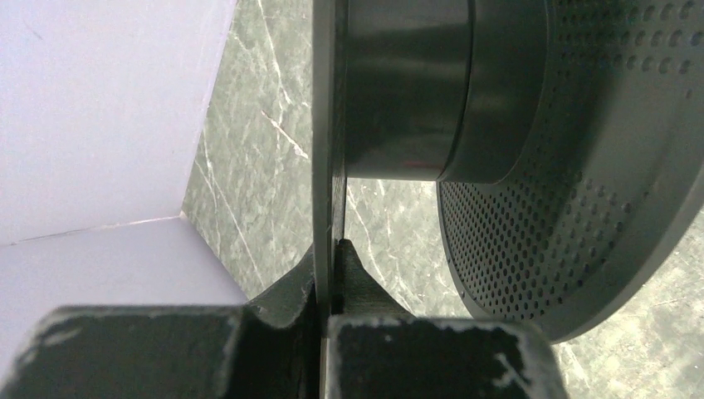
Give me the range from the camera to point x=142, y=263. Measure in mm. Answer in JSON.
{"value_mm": 590}
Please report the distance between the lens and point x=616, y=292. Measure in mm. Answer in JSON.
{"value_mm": 77}
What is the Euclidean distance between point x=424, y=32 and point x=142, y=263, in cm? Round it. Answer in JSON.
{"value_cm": 63}
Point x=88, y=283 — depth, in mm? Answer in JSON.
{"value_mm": 523}
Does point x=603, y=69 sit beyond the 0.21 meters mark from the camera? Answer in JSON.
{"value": false}
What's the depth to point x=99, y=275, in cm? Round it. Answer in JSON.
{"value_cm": 54}
